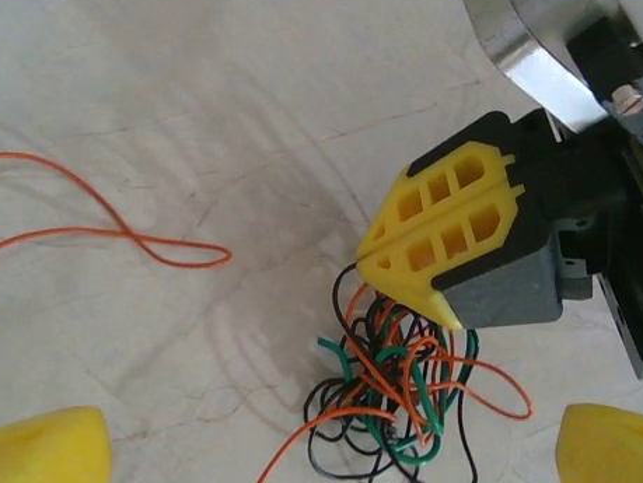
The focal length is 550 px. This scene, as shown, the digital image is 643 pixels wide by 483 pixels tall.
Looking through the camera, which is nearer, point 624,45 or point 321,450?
point 624,45

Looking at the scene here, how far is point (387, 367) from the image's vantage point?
0.22 m

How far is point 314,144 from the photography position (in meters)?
0.24

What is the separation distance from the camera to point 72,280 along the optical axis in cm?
19.0

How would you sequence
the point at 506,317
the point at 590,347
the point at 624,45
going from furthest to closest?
the point at 590,347 → the point at 506,317 → the point at 624,45

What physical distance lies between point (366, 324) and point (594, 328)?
155 millimetres

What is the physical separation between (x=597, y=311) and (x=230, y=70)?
23.9 centimetres

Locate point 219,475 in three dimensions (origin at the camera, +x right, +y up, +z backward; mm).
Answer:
(-37, -85, -203)

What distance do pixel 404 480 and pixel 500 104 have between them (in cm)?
20.0

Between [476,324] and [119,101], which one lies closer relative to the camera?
[476,324]

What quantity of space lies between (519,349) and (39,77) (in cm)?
24.5

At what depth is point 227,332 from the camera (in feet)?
0.70

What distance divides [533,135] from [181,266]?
0.13 meters

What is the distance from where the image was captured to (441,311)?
176mm

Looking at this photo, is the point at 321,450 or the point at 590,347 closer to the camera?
the point at 321,450

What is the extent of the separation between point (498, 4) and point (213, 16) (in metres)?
0.15

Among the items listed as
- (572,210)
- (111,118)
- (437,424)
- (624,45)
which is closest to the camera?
(624,45)

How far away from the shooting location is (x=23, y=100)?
0.19 metres

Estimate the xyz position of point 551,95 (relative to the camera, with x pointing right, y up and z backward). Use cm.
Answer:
(4.7, 3.0, -11.1)

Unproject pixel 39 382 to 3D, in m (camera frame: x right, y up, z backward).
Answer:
(-0.092, -0.046, -0.181)

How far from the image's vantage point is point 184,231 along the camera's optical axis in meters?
0.21

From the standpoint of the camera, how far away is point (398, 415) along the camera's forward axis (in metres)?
0.24

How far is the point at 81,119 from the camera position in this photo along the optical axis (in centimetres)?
19.9
